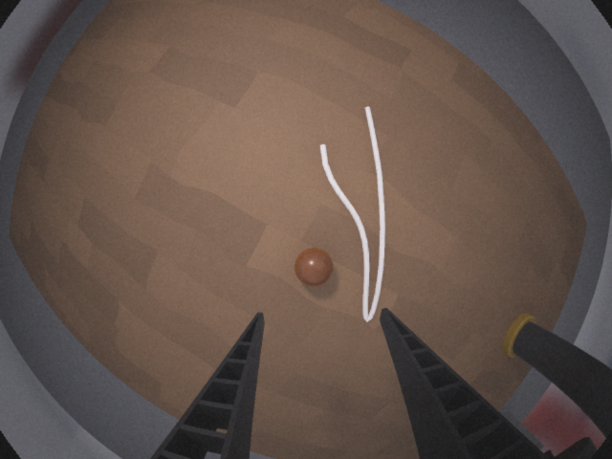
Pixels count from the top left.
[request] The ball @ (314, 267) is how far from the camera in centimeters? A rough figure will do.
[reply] 21cm
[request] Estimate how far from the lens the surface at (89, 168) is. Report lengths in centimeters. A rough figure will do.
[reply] 23cm
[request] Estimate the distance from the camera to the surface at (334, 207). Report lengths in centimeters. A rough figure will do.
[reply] 25cm
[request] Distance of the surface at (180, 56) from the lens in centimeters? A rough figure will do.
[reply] 23cm
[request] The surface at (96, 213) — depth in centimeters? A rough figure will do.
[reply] 24cm
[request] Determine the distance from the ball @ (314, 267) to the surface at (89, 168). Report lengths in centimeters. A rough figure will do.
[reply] 37cm
